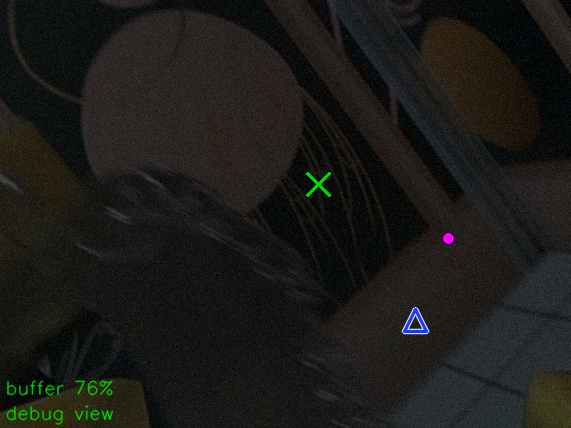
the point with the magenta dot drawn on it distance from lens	92 cm.
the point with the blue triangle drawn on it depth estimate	91 cm.
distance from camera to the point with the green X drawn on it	87 cm.
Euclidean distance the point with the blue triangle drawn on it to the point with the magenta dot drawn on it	11 cm.
